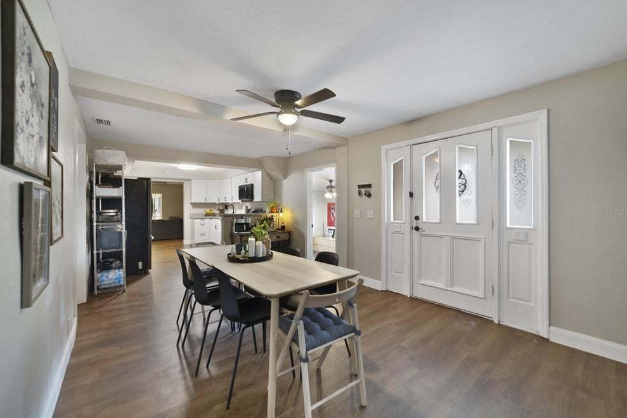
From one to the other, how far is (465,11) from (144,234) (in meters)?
5.46

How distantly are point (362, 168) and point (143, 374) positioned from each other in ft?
11.9

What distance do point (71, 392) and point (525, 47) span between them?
13.2 feet

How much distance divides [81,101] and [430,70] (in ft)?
11.9

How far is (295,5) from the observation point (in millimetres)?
1638

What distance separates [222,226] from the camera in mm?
7327

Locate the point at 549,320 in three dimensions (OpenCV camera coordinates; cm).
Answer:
(224, 105, 255)

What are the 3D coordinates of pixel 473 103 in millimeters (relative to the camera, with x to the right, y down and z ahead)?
(1824, -1199, 3089)

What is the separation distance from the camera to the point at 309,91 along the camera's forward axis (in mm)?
2758

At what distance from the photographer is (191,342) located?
253cm

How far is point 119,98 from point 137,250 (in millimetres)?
3339

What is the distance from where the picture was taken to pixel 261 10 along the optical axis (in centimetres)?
168

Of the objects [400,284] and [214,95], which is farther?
[400,284]

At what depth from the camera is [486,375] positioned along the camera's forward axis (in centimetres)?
200

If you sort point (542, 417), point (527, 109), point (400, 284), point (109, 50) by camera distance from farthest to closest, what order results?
point (400, 284) > point (527, 109) > point (109, 50) > point (542, 417)

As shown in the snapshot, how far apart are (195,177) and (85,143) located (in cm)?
477

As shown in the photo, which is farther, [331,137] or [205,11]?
[331,137]

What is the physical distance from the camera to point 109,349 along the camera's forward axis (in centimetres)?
238

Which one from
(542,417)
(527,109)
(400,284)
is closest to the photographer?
(542,417)

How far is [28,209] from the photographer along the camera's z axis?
110 cm

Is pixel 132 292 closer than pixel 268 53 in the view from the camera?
No

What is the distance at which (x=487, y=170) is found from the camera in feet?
9.84

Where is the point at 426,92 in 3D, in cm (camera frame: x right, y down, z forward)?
(117, -120, 280)
